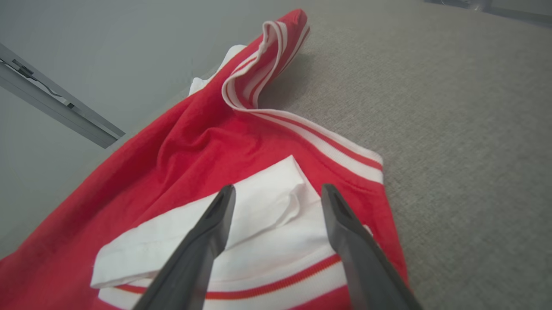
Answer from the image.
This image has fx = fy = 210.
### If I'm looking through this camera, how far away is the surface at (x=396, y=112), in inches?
Roughly 5.0 in.

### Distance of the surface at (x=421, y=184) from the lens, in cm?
Roughly 10.1 cm.

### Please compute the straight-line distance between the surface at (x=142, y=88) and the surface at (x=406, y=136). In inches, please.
I'd say 22.7 in.

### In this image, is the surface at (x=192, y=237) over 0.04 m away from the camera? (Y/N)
Y.

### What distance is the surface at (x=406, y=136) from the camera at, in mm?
Close to 117 mm.

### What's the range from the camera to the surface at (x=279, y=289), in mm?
Maybe 82 mm.

